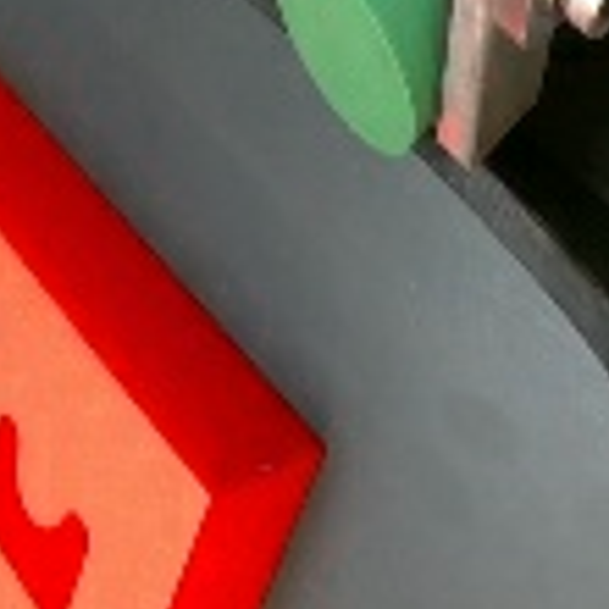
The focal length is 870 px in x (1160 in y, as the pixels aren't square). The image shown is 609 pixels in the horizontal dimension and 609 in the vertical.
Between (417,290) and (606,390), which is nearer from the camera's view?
(606,390)

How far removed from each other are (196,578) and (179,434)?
2.7 centimetres

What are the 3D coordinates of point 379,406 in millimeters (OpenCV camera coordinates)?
(20, 20, 233)

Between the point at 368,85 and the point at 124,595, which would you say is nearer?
the point at 368,85

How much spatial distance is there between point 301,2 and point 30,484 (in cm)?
13.9

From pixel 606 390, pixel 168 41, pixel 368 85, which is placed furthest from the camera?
pixel 168 41

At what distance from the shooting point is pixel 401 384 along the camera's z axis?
229mm

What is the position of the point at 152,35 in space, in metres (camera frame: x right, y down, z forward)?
(-0.048, -0.064, 0.273)

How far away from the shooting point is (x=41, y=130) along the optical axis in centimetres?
30.1

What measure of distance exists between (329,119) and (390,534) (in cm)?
8.5

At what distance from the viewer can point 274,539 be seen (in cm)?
24.3

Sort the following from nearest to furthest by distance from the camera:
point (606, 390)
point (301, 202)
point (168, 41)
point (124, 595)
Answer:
point (606, 390)
point (124, 595)
point (301, 202)
point (168, 41)

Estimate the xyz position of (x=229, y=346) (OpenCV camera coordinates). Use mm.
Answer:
(-21, 9, 256)

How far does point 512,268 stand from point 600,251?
0.059 m

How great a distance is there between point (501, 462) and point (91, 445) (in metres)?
0.102

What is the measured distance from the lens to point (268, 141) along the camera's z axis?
0.817 ft

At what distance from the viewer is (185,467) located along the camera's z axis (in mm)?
207

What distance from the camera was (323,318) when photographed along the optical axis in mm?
242

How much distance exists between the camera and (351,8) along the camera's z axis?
0.133 meters

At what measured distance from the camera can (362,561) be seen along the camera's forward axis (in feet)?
0.784

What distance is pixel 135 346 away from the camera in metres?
0.233

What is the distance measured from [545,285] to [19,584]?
0.539 ft
